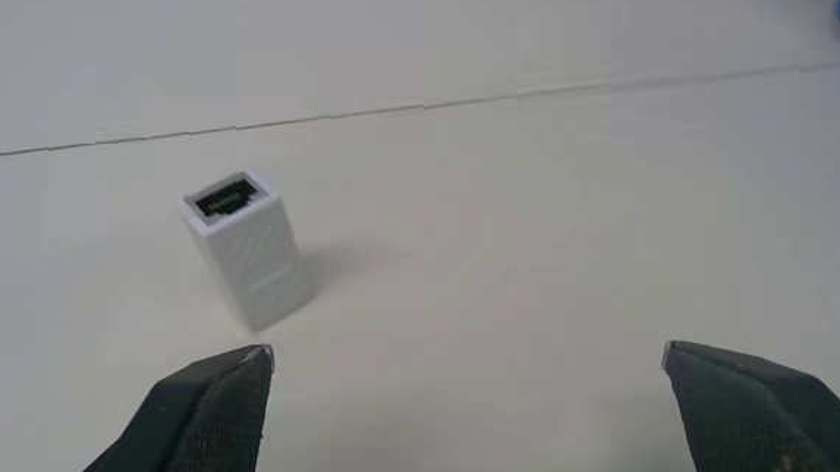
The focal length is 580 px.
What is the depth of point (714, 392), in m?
0.085
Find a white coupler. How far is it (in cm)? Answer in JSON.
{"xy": [249, 249], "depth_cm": 14.3}
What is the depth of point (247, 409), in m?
0.088
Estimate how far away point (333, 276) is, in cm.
16.9
